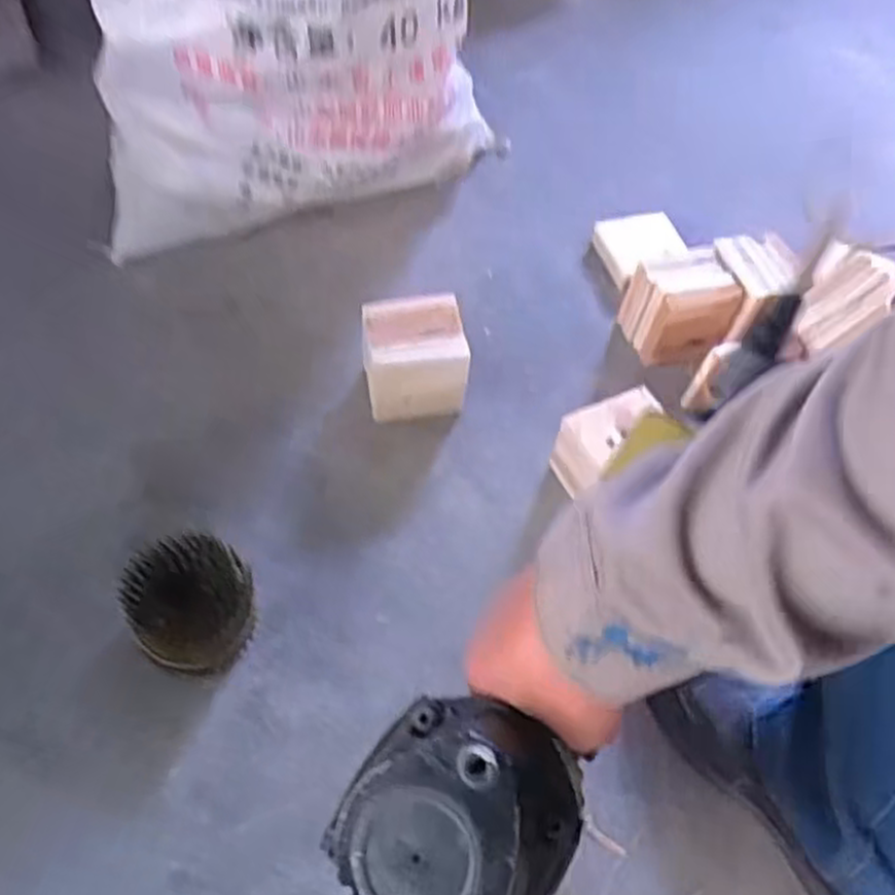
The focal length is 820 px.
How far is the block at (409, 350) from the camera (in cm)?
80.4
